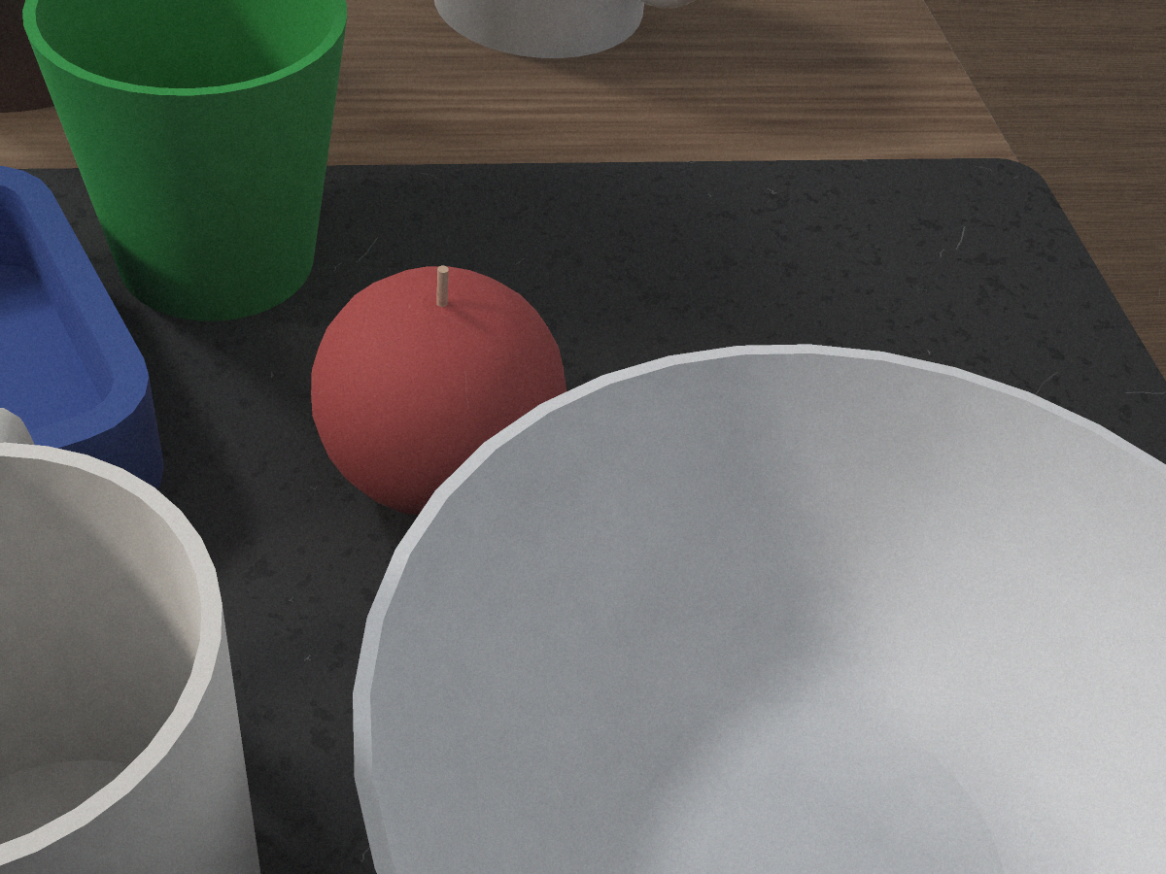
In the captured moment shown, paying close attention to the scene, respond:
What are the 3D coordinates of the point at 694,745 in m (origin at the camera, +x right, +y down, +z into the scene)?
(0.024, 0.068, 0.318)

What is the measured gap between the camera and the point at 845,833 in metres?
0.306

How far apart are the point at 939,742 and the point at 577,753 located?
0.082 meters

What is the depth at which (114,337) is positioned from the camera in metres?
0.351

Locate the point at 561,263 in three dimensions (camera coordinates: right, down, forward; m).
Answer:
(-0.007, -0.052, 0.435)

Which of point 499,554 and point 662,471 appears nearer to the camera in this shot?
point 499,554

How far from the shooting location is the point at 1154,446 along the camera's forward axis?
0.404m

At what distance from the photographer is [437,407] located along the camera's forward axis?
1.057ft

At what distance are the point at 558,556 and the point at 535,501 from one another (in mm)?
15

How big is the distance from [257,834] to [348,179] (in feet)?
0.741

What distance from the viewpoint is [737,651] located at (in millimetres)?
333

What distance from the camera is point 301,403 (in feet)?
1.262

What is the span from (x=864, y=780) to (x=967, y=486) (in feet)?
0.231

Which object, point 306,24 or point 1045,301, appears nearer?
point 306,24

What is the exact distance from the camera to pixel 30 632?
0.269 m

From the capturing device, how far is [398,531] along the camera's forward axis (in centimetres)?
35.7

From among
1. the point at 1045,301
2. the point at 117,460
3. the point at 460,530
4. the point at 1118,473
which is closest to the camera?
the point at 460,530
